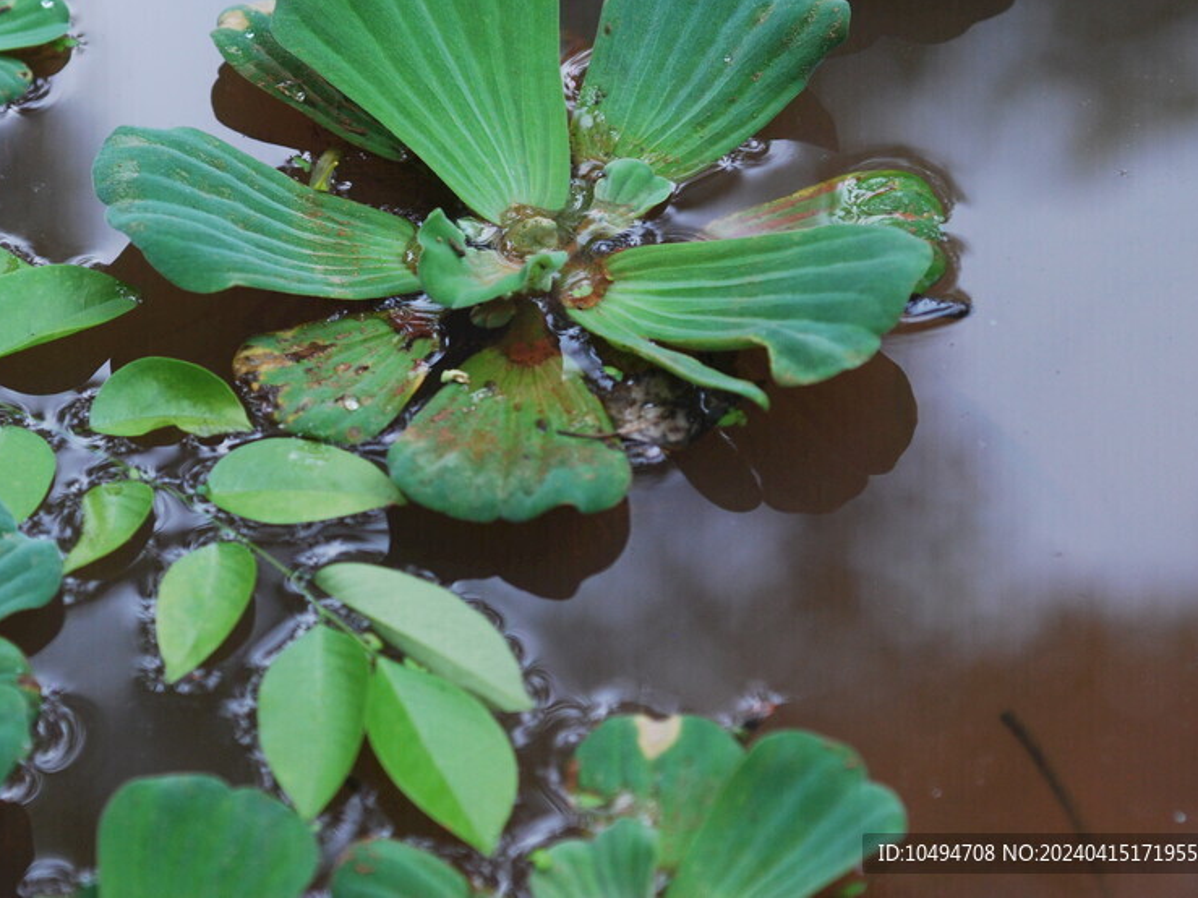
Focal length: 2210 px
> If you stretched a string from the floating green leaf at (765, 294) straight to the small water lettuce rosette at (526, 198), how long would it be? No need to be exact.
Somewhere around 5 cm.
> The floating green leaf at (765, 294) is how far from the camera? No need to be exact.
39 cm from the camera.
> What's the z-distance of the small water lettuce rosette at (526, 198) from the camera? No need to be exact.
It's roughly 42 cm from the lens.
> What's the physical length of the floating green leaf at (765, 294)? No need to be exact.
Estimated 6 cm.
